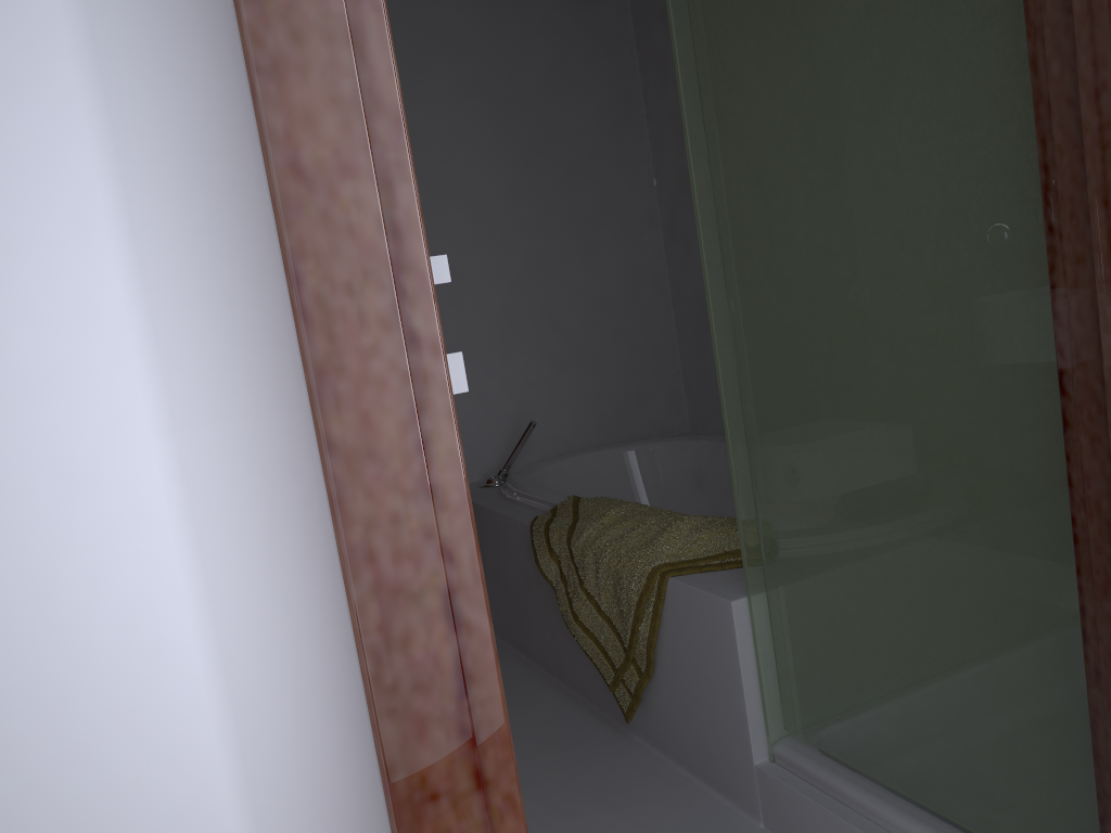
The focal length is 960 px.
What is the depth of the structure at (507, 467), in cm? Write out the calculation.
Edges: (535, 422), (486, 487)
Physical size ≈ 28.1 cm
Apparent size = √((535 - 486)² + (487 - 422)²) = 81 px
Depth = focal length × physical size / apparent size = 960 × 28.1 / 81 = 333.0 cm
